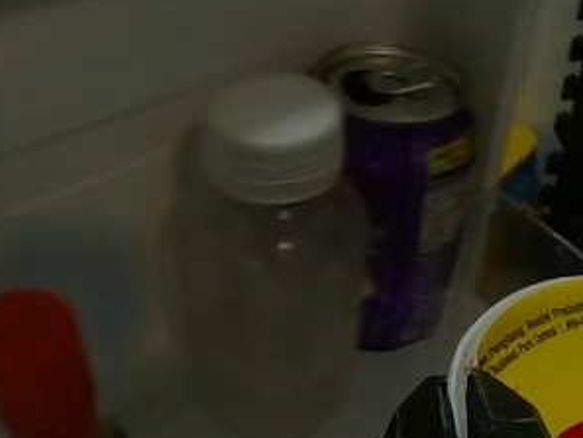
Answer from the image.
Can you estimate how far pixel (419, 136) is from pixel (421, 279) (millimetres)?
Approx. 62 mm.
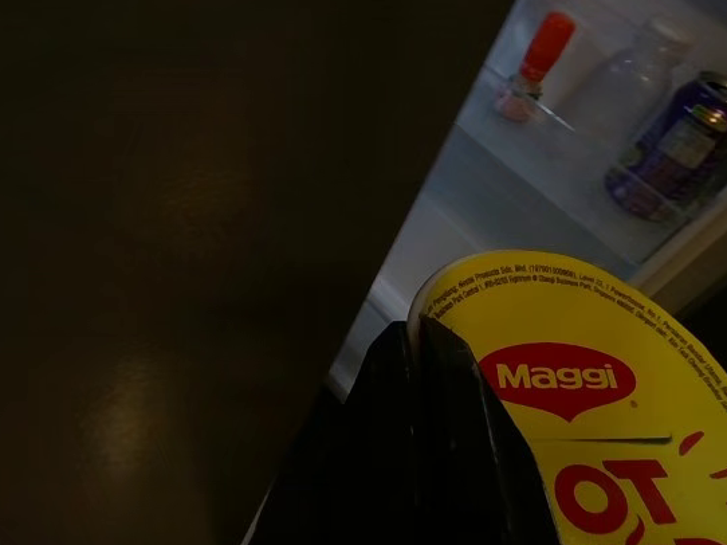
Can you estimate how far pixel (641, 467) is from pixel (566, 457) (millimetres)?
Approx. 19 mm.
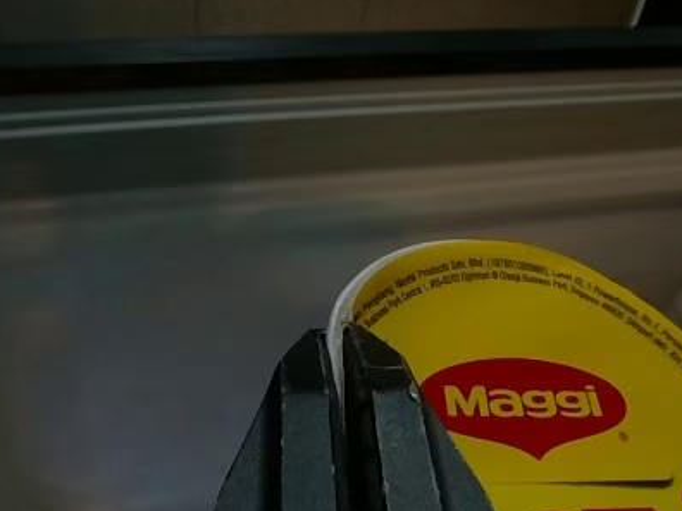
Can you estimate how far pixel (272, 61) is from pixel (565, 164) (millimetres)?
Approx. 111 mm.
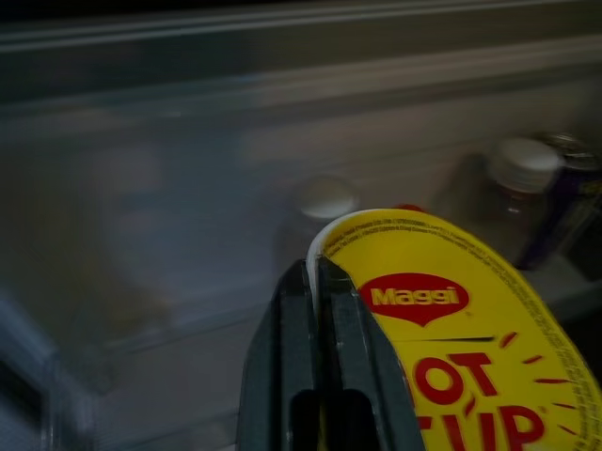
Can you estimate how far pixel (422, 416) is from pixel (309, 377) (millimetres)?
Approx. 57 mm.
